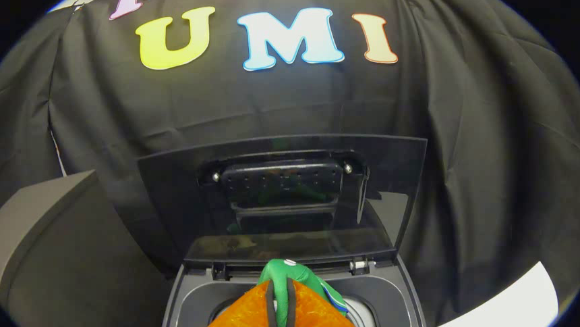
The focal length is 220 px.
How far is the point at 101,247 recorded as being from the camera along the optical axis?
0.659 ft

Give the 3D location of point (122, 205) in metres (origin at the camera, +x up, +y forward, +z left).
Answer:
(-0.180, 0.775, 0.759)

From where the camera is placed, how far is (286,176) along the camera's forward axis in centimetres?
24.2

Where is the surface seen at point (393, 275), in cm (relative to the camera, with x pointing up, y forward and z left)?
(-18.9, 26.9, -16.2)

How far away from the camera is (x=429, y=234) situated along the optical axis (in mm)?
777

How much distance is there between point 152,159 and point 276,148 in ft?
0.50

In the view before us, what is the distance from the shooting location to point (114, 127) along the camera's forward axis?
0.68m

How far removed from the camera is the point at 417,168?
0.826ft

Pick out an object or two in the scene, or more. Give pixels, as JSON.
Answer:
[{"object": "black cloth wall", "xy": [489, 179]}, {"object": "small grey top-loading washing machine", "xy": [192, 294]}]

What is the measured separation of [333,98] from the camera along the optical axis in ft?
2.56

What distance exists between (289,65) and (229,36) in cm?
26.8

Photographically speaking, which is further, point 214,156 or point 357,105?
point 357,105

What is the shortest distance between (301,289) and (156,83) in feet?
2.93

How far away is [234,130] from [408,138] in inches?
25.80

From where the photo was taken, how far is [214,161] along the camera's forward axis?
24.3cm

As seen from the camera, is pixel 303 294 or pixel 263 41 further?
pixel 263 41

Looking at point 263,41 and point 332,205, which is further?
point 263,41

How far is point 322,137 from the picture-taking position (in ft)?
0.76
